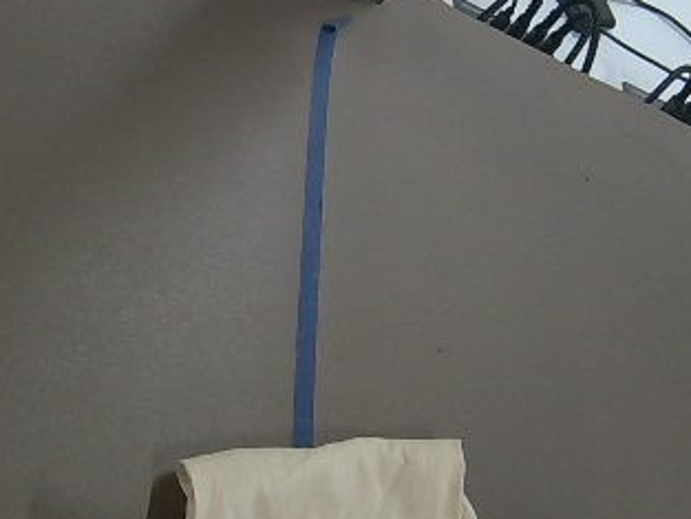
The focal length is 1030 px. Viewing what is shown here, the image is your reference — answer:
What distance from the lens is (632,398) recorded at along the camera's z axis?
0.550m

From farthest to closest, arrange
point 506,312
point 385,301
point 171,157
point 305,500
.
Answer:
point 506,312
point 385,301
point 171,157
point 305,500

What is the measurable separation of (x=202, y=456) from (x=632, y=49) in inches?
23.75

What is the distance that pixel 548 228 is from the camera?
56.2cm

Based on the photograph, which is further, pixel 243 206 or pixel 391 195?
pixel 391 195

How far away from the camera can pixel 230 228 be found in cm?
43.8

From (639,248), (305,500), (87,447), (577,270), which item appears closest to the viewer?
(87,447)

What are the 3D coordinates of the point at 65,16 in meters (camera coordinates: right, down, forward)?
(-0.120, -0.104, 0.427)

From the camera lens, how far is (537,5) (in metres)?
0.704

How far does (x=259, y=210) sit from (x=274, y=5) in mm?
116

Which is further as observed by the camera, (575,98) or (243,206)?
(575,98)

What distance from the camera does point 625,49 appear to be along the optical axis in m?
0.851

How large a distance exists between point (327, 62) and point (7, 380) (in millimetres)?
235

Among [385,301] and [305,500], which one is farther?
[385,301]

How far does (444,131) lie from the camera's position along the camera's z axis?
0.541 meters

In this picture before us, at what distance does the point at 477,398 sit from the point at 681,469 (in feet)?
0.444

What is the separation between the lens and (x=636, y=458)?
1.757ft

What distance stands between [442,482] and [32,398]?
178 mm

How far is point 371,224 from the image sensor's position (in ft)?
1.599

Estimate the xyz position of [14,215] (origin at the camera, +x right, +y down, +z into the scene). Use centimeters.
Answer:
(-12.6, -1.7, 38.1)

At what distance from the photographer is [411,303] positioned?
0.484 metres

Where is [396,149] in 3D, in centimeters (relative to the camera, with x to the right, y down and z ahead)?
(2.5, -5.5, 51.5)

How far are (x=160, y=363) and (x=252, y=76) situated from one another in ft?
0.500
